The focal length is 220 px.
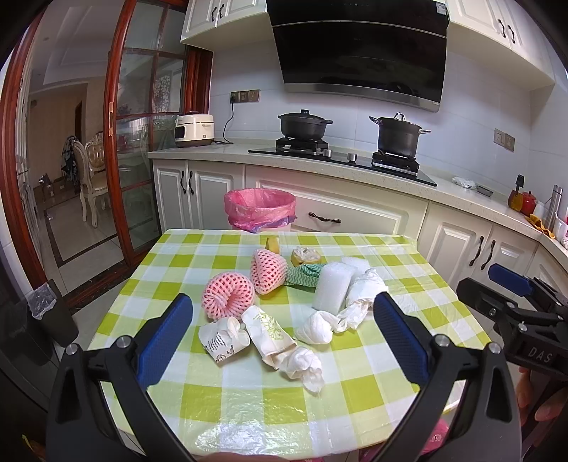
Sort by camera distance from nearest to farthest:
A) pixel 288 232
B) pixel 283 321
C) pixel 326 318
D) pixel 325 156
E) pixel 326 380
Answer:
pixel 326 380, pixel 326 318, pixel 283 321, pixel 288 232, pixel 325 156

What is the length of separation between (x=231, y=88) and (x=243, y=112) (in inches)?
9.49

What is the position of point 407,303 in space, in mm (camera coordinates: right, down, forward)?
(274, 153, 409)

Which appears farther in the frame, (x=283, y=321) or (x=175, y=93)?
(x=175, y=93)

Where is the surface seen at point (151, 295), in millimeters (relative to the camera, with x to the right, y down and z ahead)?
(-275, 128, 387)

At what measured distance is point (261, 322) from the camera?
1.009ft

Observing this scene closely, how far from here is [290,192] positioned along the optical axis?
85.9 cm

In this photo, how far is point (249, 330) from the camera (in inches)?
11.63

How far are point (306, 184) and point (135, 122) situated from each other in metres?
1.278

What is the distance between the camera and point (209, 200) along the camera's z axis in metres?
1.080

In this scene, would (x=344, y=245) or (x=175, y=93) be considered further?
(x=175, y=93)

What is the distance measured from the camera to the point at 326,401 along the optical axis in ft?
0.763

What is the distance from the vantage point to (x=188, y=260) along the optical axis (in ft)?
1.674

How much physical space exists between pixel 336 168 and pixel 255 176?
0.355m

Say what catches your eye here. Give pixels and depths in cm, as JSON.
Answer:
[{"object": "tissue wad", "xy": [303, 363], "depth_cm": 24.7}, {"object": "table", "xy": [408, 245], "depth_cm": 65.5}]

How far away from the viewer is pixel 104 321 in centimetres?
29.5

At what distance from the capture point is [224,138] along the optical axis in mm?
1543

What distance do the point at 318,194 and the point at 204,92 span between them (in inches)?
54.74
